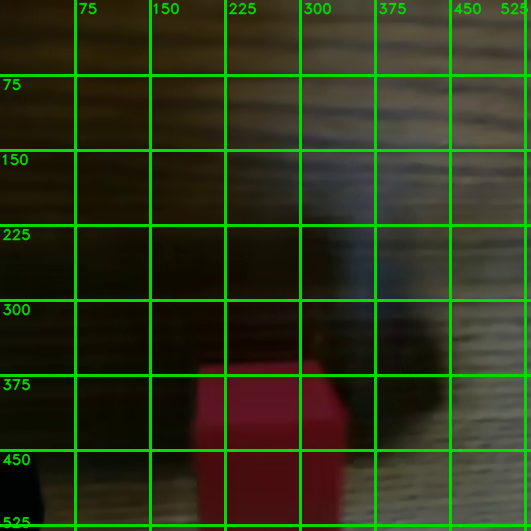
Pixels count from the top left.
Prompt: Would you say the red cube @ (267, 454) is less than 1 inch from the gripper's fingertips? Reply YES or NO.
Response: YES

